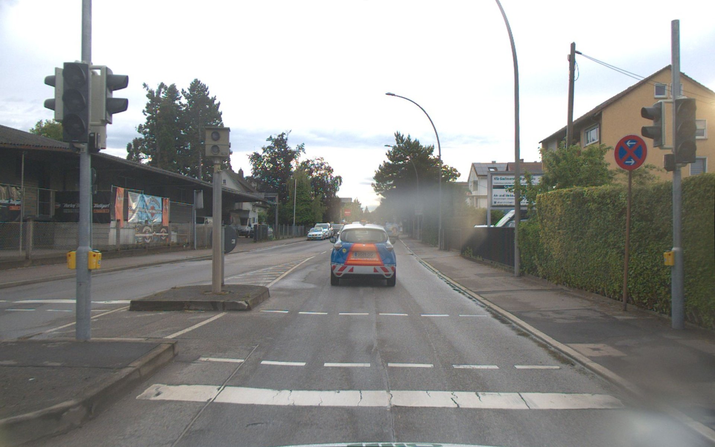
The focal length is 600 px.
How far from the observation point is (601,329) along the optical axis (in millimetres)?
8658

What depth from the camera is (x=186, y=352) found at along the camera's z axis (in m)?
7.06

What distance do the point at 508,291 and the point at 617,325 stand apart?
5229 mm

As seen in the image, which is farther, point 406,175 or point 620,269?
point 406,175

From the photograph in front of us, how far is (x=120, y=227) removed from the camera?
25027 mm

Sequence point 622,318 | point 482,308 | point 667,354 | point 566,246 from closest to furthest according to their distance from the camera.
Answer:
point 667,354, point 622,318, point 482,308, point 566,246

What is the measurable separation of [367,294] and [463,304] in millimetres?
2726

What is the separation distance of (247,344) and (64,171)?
26.6 m

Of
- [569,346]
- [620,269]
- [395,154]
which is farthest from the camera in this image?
[395,154]

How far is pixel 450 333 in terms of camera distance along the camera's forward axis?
346 inches

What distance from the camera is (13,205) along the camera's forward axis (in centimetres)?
2364

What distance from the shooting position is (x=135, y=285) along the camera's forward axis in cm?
1580

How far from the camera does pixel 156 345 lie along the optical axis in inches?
259

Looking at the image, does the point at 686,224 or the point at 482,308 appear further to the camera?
the point at 482,308

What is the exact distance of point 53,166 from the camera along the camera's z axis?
29437 mm

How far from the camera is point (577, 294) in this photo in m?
13.0

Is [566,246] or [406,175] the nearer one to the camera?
[566,246]

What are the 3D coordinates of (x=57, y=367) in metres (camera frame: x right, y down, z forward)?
(-2.82, 1.29, 5.55)

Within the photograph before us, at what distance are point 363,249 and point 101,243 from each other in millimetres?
16478

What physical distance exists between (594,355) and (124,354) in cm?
529

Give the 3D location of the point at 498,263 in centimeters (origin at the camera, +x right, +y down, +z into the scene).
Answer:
(480, 147, 2139)

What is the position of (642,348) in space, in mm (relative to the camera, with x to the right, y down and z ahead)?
(3462, 1517, 7444)

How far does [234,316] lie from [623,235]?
7.02 meters
